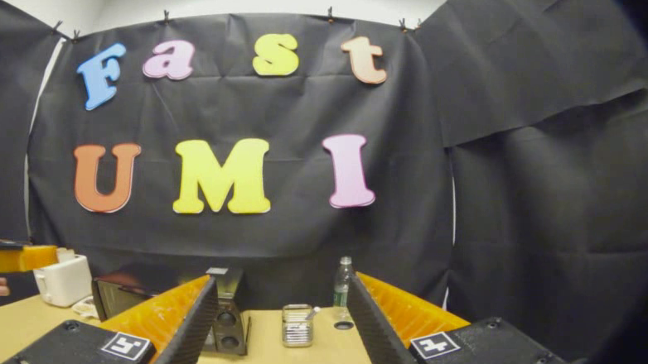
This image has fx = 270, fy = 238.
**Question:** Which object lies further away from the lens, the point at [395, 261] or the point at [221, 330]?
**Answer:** the point at [395, 261]

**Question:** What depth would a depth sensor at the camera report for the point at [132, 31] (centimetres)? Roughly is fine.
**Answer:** about 80 cm

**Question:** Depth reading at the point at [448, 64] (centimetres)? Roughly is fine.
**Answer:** about 97 cm

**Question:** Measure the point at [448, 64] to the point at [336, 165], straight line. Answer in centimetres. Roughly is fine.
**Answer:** about 72 cm

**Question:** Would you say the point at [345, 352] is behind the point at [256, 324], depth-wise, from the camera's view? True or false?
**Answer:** false

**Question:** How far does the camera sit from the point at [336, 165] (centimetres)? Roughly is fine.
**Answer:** about 98 cm

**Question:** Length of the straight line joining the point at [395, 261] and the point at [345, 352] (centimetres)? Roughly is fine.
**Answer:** about 51 cm

